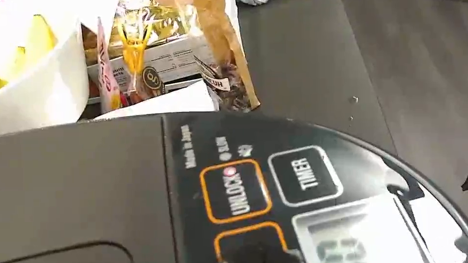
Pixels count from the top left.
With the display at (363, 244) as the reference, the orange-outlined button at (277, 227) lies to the left in the picture.
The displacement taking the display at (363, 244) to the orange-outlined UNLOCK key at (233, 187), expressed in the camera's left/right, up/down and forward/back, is 3.6 centimetres left, 1.4 centimetres up and 1.8 centimetres forward.
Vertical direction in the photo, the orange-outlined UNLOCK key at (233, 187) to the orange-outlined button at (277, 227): down.
